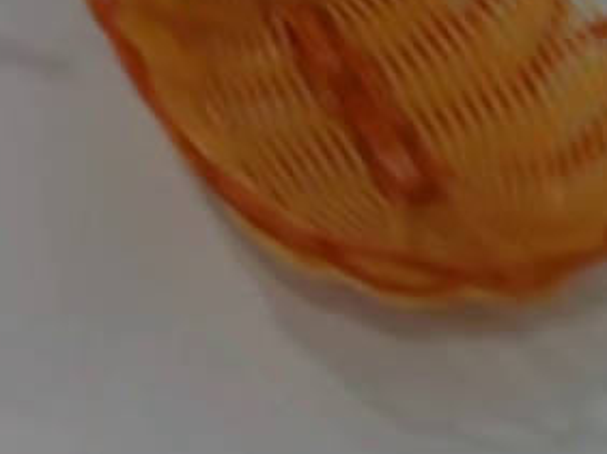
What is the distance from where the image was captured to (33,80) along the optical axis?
0.350 m

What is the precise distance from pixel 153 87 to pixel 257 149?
3.7cm

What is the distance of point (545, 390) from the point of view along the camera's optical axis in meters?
0.294

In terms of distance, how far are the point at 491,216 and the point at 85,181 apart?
10.2 cm

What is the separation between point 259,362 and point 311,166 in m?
0.053

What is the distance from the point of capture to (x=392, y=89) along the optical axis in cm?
33.9

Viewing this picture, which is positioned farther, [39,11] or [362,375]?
[39,11]

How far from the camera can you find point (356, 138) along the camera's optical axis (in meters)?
0.329

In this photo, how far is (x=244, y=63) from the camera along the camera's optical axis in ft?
1.127

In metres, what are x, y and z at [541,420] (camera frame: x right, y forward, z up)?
(0.053, 0.289, -0.043)

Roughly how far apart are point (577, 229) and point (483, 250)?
0.024 m

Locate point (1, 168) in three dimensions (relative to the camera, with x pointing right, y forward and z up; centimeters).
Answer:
(-7.6, 33.2, 1.5)

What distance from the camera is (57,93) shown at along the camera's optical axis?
0.347 metres

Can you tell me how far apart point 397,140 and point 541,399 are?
0.249 feet

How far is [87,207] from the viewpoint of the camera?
1.064 feet

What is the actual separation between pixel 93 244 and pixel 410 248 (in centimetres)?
7.6

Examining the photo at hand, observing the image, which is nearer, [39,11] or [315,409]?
[315,409]

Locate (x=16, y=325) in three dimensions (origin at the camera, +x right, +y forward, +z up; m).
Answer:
(-0.065, 0.304, -0.022)

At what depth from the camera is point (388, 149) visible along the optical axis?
0.327 metres

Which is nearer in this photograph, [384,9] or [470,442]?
[470,442]

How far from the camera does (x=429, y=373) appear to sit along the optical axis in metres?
0.296
